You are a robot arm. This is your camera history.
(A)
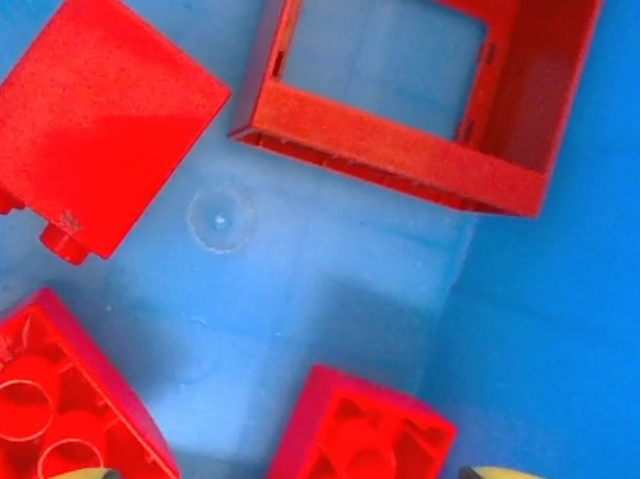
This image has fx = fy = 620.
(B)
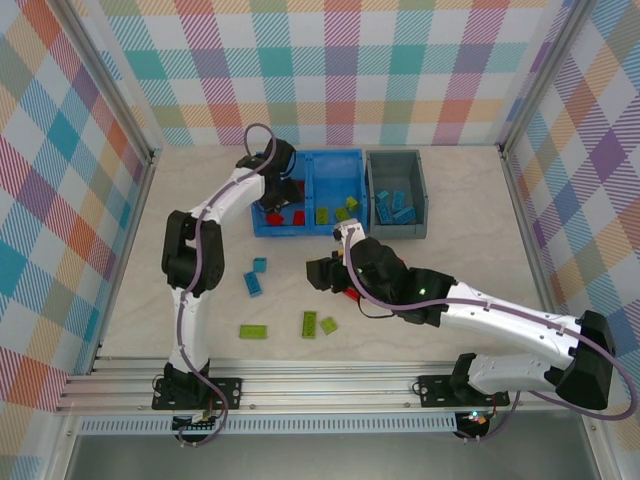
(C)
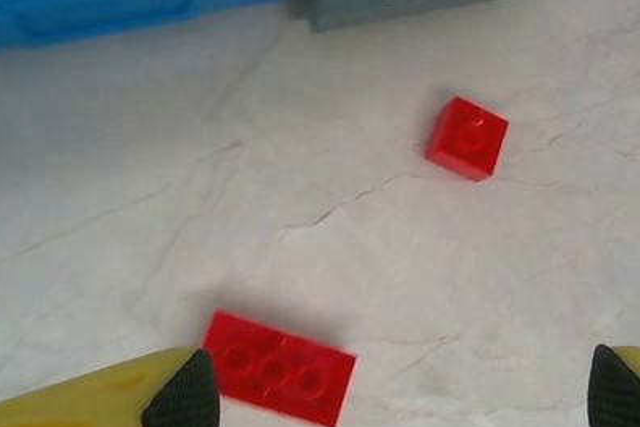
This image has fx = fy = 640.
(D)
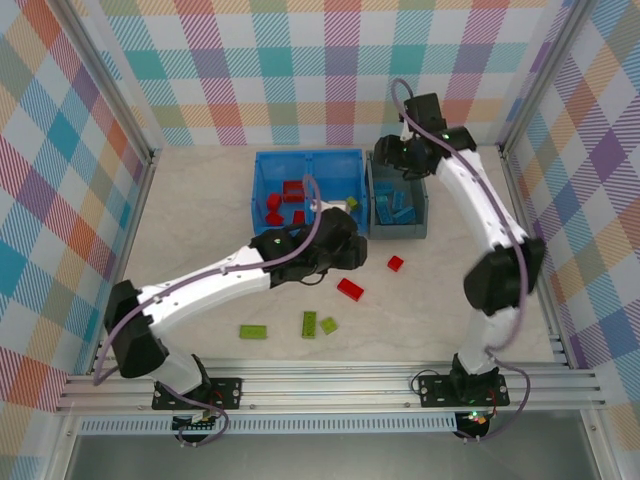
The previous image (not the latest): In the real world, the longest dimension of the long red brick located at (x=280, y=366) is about 6.3 cm.
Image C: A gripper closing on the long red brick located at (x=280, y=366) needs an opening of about 3.2 cm.
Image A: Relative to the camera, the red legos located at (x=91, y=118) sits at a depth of 10.5 cm.
